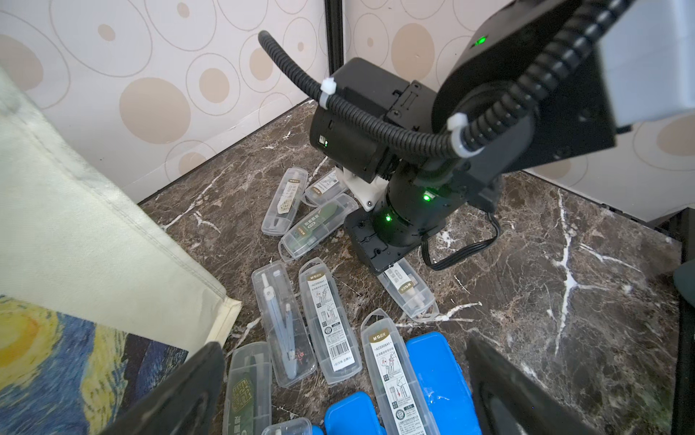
1. How should the jaws travel relative to themselves to get to the white barcode label at column 341, row 355? Answer in a sentence.
The TCP reaches the white barcode label at column 341, row 355 after a tool-frame translation of 0.3 centimeters left, 15.7 centimeters down and 11.0 centimeters forward.
